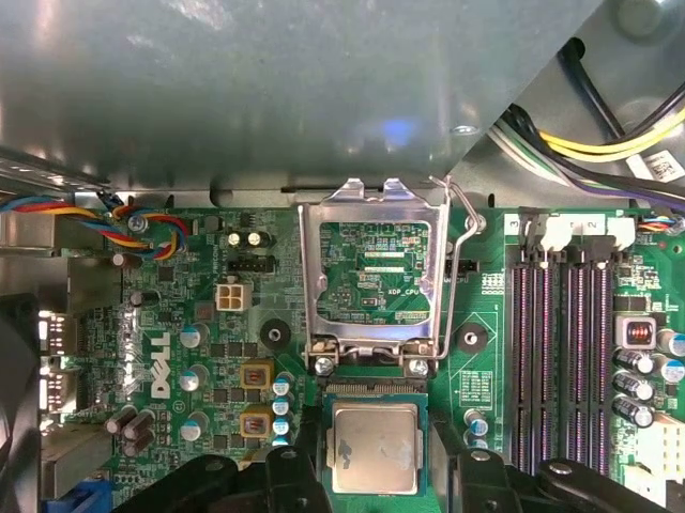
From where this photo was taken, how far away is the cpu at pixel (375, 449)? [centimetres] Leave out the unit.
14.8

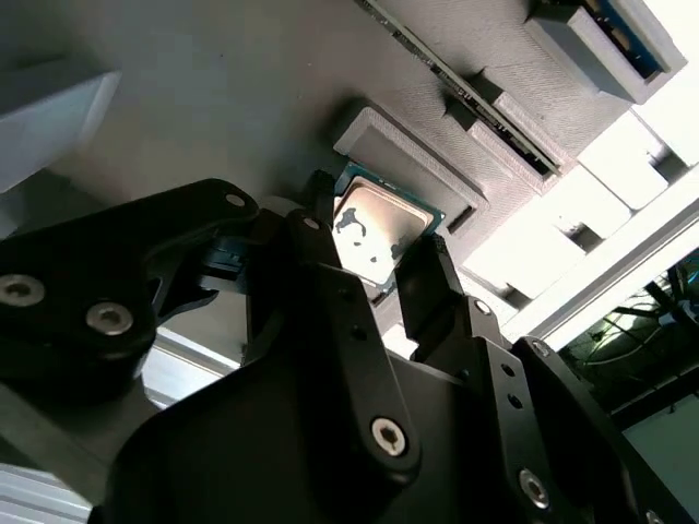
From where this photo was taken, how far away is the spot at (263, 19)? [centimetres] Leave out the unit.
13.1

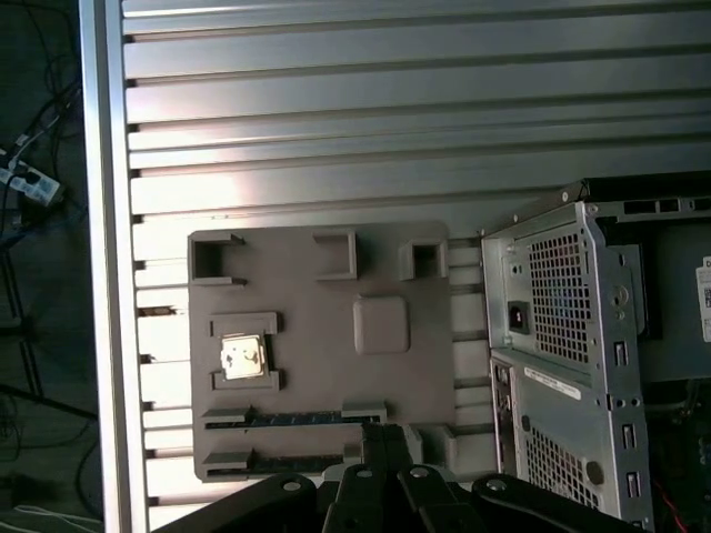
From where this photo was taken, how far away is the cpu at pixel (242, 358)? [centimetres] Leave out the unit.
35.2

